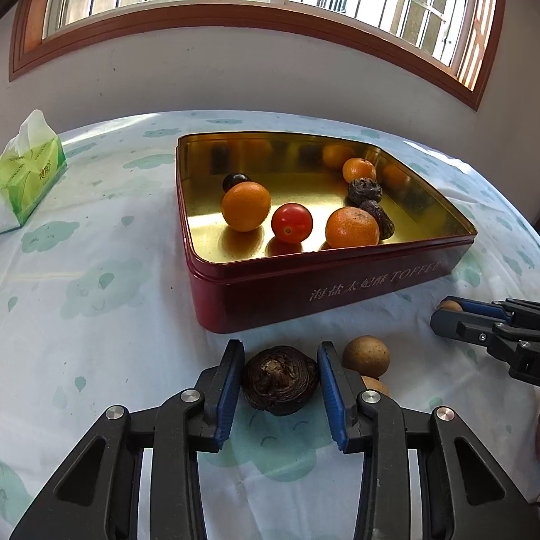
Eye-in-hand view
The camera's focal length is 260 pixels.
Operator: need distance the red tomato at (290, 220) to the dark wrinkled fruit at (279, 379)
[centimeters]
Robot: Straight line: 10.9 cm.
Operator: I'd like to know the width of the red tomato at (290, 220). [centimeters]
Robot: I'd estimate 2.9 cm.
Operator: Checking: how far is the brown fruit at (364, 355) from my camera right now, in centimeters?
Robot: Maybe 11.7 cm.
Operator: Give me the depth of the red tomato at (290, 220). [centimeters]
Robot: About 17.3 cm from the camera.
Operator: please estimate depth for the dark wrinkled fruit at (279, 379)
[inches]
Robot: It's about 4.0 in away.
